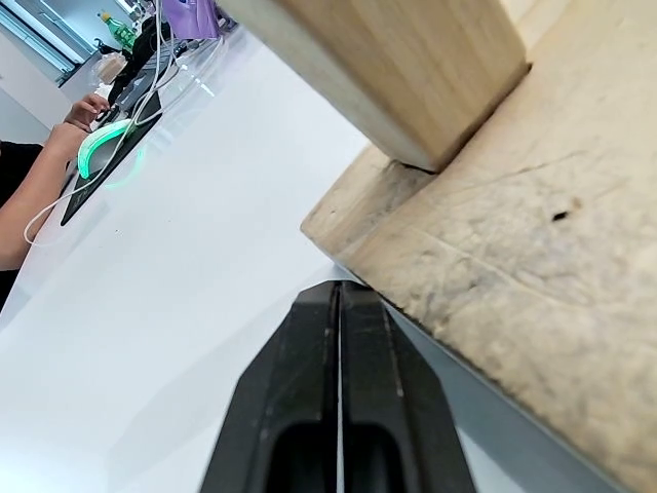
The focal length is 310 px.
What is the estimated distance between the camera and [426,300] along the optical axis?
71 millimetres

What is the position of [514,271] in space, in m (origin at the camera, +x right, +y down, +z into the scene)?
(0.038, 0.001, 0.066)

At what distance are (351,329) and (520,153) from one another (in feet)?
0.191

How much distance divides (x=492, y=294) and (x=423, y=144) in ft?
0.148

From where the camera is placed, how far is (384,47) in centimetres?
7.5

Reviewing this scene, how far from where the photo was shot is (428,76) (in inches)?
3.11

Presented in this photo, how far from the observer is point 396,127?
84 millimetres

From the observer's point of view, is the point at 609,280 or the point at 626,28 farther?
the point at 626,28

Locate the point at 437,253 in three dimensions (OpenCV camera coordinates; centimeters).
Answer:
(2.5, -0.4, 7.6)

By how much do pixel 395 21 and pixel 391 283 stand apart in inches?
2.47

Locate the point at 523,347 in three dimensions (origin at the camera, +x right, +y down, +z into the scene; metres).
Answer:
(0.037, 0.016, 0.061)

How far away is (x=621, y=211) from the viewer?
0.061 m

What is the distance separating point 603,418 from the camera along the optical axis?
2.00 inches

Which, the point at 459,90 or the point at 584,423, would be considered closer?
the point at 584,423

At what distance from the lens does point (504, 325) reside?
64 mm

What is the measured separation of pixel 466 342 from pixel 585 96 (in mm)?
67

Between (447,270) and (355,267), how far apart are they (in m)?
0.029

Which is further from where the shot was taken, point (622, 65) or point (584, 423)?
point (622, 65)

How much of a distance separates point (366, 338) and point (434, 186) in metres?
0.049

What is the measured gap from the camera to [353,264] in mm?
95

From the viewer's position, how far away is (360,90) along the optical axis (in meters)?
0.080
